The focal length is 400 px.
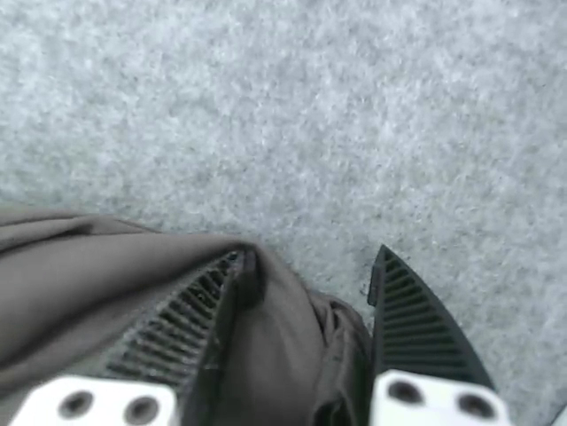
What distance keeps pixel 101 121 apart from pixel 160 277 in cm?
5.9

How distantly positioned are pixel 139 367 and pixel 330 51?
0.111 m

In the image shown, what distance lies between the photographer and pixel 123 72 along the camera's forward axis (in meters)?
0.136

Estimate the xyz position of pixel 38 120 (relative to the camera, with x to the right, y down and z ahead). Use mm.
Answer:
(-87, -32, 137)

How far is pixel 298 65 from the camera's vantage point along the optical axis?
13.6cm

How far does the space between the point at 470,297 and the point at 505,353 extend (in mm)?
24

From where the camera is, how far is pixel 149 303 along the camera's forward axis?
12.5 cm

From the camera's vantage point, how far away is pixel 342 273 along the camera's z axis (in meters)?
0.133

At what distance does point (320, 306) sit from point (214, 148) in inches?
2.54

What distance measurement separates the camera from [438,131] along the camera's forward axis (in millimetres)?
139

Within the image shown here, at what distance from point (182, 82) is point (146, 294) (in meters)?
0.071

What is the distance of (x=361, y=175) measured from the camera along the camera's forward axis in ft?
0.462

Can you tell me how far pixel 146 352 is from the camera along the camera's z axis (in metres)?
0.086

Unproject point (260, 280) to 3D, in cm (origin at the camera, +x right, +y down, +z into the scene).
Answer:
(-1.0, 2.1, 12.7)

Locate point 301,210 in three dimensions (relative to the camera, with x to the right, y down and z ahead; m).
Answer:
(0.004, -0.001, 0.143)

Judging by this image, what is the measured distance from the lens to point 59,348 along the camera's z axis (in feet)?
0.394

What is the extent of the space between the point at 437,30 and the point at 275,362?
12.1 centimetres

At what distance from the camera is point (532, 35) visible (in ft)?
0.446
